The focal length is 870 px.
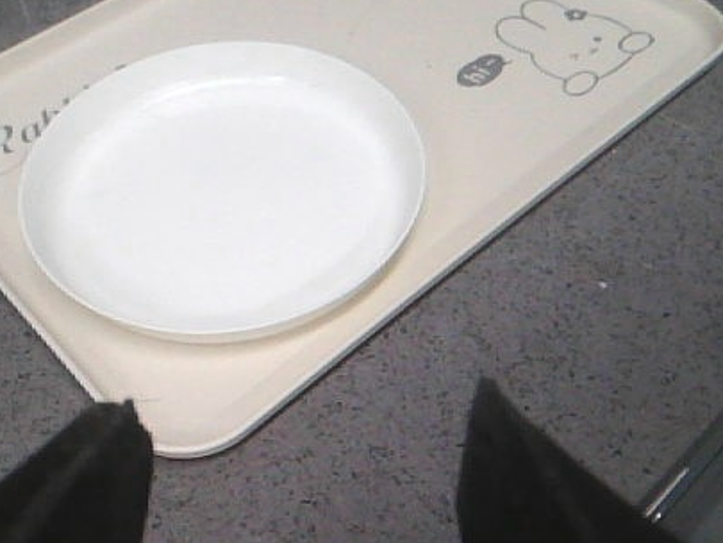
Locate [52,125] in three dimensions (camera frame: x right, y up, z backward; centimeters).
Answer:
(-14.8, 7.0, -41.2)

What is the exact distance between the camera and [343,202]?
40.1 centimetres

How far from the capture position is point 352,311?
0.36 metres

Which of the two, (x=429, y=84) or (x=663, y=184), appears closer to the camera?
(x=663, y=184)

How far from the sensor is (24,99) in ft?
1.50

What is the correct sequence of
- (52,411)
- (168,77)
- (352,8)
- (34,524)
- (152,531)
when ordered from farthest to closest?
(352,8) > (168,77) > (52,411) > (152,531) > (34,524)

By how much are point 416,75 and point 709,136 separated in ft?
0.48

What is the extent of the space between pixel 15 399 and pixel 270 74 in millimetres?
207

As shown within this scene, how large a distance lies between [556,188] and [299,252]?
0.12m

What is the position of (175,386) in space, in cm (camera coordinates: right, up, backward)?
(-7.4, -4.6, -34.5)

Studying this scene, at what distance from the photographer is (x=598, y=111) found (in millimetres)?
444

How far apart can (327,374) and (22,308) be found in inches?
5.10

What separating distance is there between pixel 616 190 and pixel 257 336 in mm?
182

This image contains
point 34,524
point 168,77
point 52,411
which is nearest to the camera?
point 34,524

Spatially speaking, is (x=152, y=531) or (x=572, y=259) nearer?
(x=152, y=531)

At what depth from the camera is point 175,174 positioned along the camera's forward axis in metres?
0.41

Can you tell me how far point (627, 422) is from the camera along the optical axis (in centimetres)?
33.7

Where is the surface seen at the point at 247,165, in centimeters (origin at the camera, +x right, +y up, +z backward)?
(-5.5, 5.1, -41.8)

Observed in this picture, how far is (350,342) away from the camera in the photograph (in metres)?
0.35

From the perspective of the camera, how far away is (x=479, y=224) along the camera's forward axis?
1.297 ft

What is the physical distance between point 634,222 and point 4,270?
281 mm

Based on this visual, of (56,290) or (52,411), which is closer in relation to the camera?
(52,411)

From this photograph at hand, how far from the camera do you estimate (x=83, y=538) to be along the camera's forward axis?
0.308 ft
